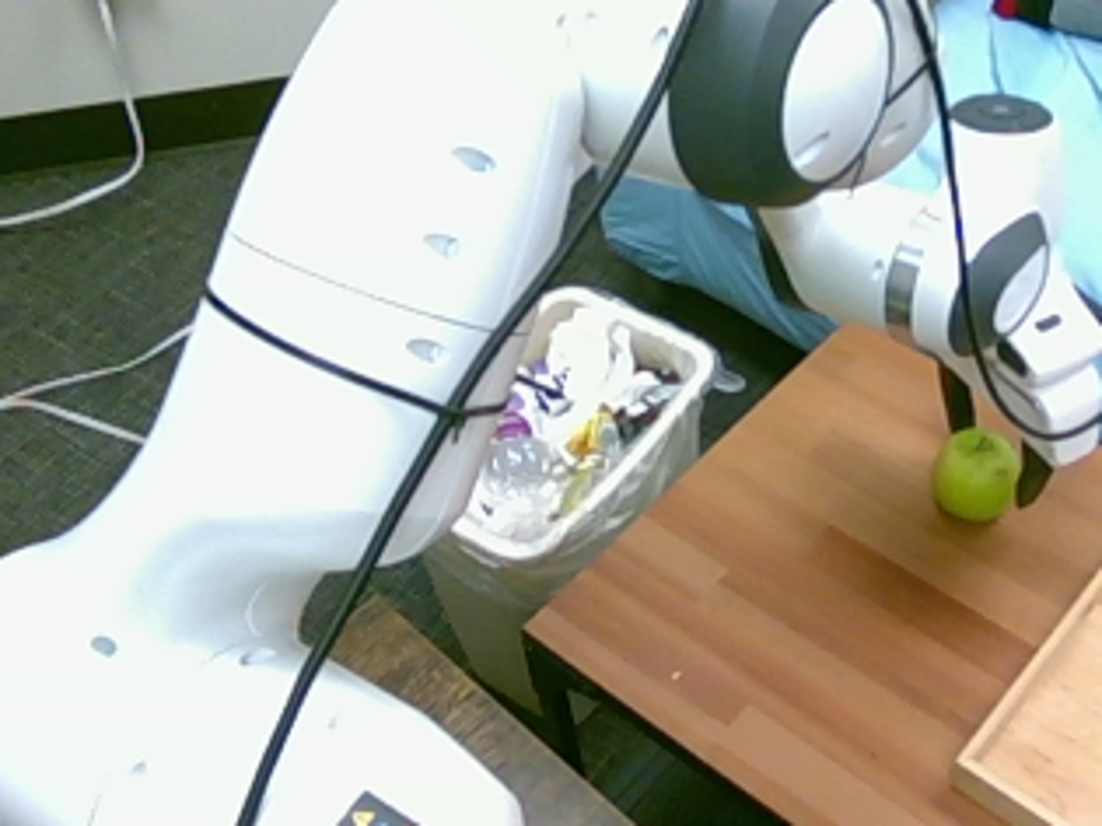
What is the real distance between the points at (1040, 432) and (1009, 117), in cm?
23.8
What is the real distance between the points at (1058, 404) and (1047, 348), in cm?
4.2
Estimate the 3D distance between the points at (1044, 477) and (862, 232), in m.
0.301
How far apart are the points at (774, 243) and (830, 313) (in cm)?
6.5
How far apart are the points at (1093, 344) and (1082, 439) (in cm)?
7.4
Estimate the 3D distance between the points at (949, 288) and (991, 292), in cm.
2.6
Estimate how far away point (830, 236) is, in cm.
89.3
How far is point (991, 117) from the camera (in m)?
0.887
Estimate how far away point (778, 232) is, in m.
0.870
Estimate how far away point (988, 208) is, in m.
0.868
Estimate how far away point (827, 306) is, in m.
0.914
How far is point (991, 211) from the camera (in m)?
0.868
